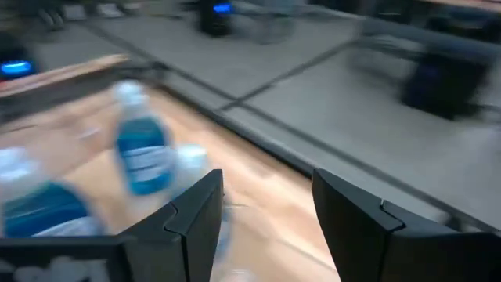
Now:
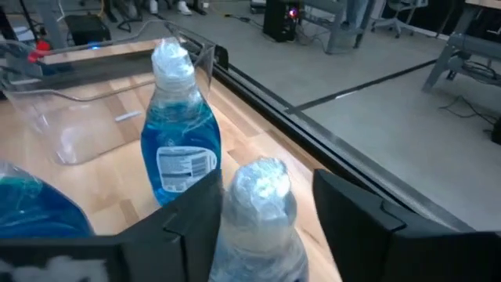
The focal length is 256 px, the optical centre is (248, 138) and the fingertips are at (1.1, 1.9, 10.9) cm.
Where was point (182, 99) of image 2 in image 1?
[140, 115]
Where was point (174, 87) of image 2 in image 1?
[134, 109]
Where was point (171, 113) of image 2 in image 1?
[134, 125]
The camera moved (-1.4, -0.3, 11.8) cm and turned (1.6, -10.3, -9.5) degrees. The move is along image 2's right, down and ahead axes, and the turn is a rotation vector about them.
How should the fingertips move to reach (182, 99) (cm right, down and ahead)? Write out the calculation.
In image 1: (140, 115)
Lens distortion: small, but the point shifts too little to triangulate reliably
Depth by eye ≈ 19.9 cm
Right of the camera = (x − centre x) × depth ÷ focal length = (182 − 248) × 19.9 ÷ 256 = -5.1 cm
Down from the camera = (y − centre y) × depth ÷ focal length = (99 − 138) × 19.9 ÷ 256 = -3.0 cm
From the fingertips = (right, down, depth) − fingertips = (-5.1, -3.0, 19.9) − (1.1, 1.9, 10.9) = (-6.2, -4.9, 9.0) cm
Would closing now pinch that exact spot? no
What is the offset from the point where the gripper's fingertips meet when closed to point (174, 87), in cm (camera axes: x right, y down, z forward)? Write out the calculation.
In image 1: (134, 109)
Lens distortion: small
Corrected for the turn = (134, 109) rotated by (-1.6, 10.3, 9.5) degrees = (191, 104)
Disparity in x = 191 − 174 = 17 px
Pixels from centre = 191 − 248 = -57 px
Depth = (focal length × move right − pixels from centre × move ahead) ÷ disparity = (256 × (-1.4) − (-57) × 11.8) ÷ 17 = (-358.4 − (-672.6)) ÷ 17 = 314.2 ÷ 17 = 18.5 cm
Right of the camera = (x − centre x) × depth ÷ focal length = (174 − 248) × 18.5 ÷ 256 = -5.3 cm
Down from the camera = (y − centre y) × depth ÷ focal length = (87 − 138) × 18.5 ÷ 256 = -3.7 cm
From the fingertips = (right, down, depth) − fingertips = (-5.3, -3.7, 18.5) − (1.1, 1.9, 10.9) = (-6.4, -5.6, 7.6) cm
Would closing now pinch that exact spot? no
